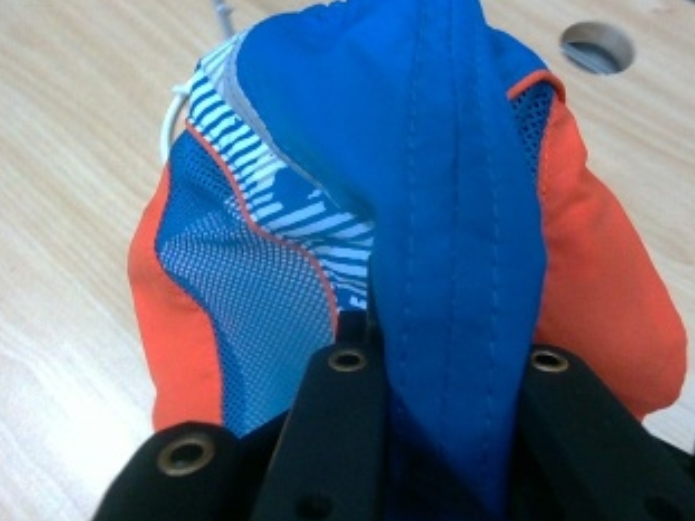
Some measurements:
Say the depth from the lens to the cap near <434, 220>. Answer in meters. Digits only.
0.078
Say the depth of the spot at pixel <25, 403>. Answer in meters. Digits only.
0.241
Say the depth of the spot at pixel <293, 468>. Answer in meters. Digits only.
0.054
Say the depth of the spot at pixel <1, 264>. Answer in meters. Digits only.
0.273
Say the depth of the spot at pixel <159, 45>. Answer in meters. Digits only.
0.337
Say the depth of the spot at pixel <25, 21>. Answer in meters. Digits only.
0.353
